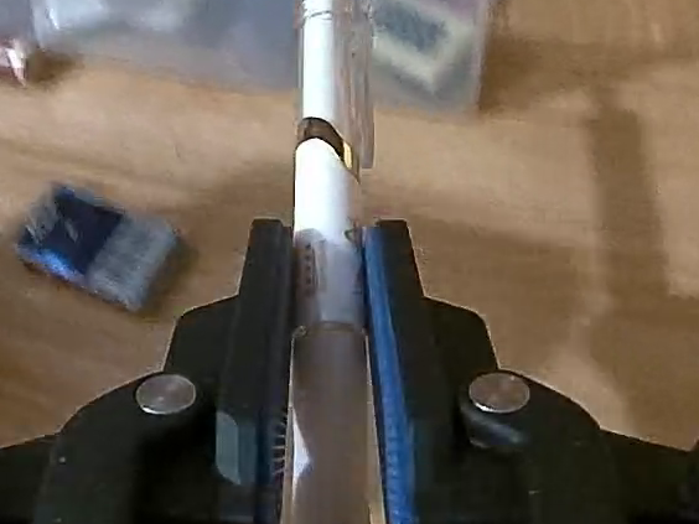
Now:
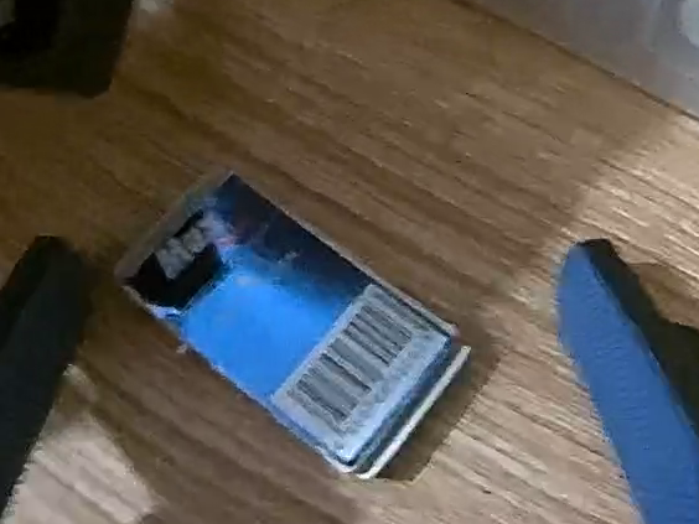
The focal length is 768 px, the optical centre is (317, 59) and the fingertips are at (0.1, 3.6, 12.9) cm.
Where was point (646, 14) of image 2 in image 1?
[278, 50]
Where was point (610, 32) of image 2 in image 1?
[255, 64]
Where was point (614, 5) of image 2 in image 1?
[248, 47]
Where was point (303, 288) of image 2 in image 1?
[101, 230]
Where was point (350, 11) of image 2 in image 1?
[120, 97]
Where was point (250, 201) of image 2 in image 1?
[71, 200]
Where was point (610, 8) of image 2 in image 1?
[247, 49]
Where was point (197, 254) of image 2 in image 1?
[50, 229]
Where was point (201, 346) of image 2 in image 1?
[55, 268]
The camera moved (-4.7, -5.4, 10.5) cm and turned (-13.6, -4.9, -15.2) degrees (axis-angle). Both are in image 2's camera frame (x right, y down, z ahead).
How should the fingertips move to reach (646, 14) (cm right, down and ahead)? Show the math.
In image 1: (278, 50)
Lens distortion: too large to triangulate
Depth by eye ≈ 12.7 cm
Right of the camera ≈ 5.8 cm
Down from the camera ≈ -0.8 cm
Offset = (right, down, depth) - fingertips = (5.8, -0.8, 12.7) - (0.1, 3.6, 12.9) = (5.7, -4.4, -0.2) cm
Between the fingers? no
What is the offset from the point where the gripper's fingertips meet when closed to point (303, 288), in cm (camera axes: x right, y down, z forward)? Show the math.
In image 1: (101, 230)
Lens distortion: small
Without the rotation = (101, 230) rotated by (13.6, 4.9, 15.2) degrees = (161, -6)
Disparity in y = -6 - 288 = -294 px
Pixels from centre = -6 - 59 = -65 px
Depth = (focal length · move down - pixels from centre · move ahead) / disparity = (768 · (-5.4) - (-65) · 10.5) / (-294) = (-4147.2 - (-682.5)) / (-294) = -3464.7 / (-294) = 11.8 cm
Right of the camera = (x - centre x) · depth / focal length = (303 - 317) · 11.8 / 768 = -0.2 cm
Down from the camera = (y - centre y) · depth / focal length = (288 - 59) · 11.8 / 768 = 3.5 cm
Offset = (right, down, depth) - fingertips = (-0.2, 3.5, 11.8) - (0.1, 3.6, 12.9) = (-0.3, -0.1, -1.1) cm
Between the fingers? yes
